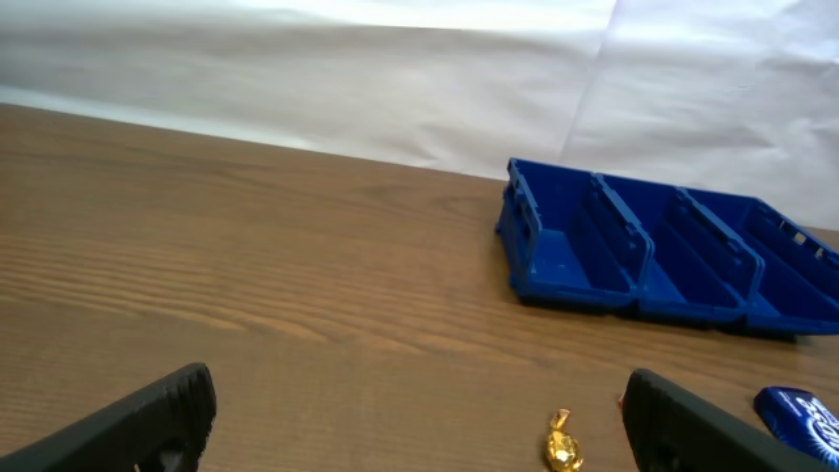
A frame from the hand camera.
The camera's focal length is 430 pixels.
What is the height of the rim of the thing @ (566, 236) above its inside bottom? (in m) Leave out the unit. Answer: 0.079
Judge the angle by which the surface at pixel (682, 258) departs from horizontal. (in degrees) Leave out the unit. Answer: 89
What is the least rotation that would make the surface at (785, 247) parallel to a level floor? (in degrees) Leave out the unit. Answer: 87
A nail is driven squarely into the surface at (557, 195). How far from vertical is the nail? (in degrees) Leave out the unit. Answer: 88
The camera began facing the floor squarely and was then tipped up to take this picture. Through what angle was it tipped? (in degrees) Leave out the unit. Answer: 58
